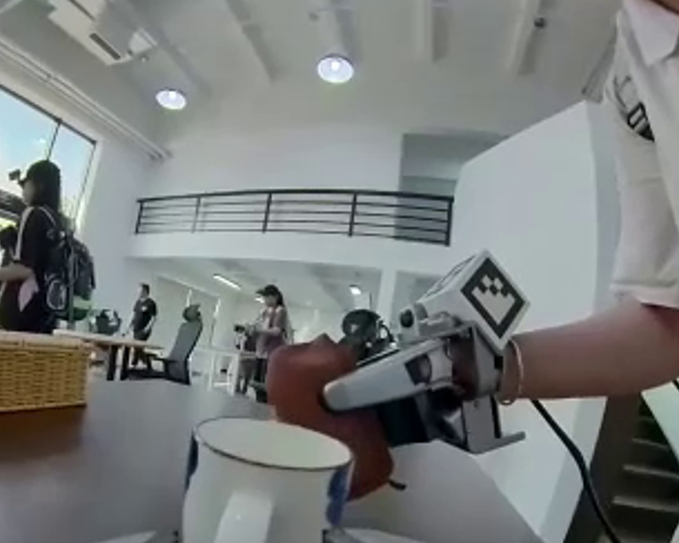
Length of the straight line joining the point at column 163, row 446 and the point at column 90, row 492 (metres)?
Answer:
Looks like 0.151 metres.
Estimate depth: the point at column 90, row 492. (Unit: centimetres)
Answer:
About 17.0 centimetres.
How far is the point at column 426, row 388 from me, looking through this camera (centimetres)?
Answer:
I'd say 24.3 centimetres.
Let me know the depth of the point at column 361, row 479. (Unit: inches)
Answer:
That's 8.6 inches.
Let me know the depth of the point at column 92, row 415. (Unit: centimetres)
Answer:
Estimated at 36.1 centimetres.
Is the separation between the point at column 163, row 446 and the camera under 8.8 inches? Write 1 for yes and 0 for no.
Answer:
0
